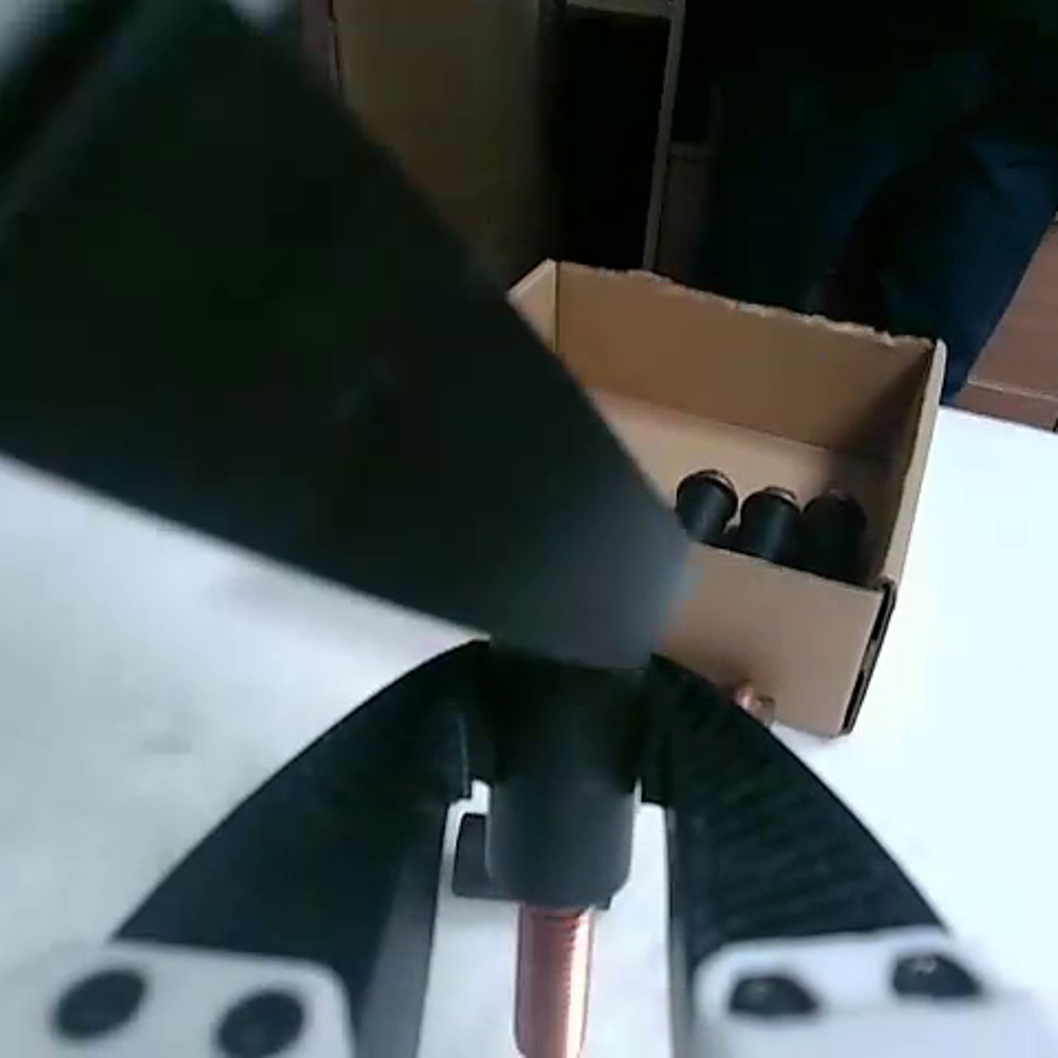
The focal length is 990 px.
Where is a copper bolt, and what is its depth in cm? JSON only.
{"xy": [552, 937], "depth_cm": 13.4}
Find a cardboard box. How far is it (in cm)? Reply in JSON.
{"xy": [812, 406], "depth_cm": 37.9}
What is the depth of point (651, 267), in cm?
113.7
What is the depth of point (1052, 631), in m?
0.311
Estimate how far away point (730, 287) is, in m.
1.000
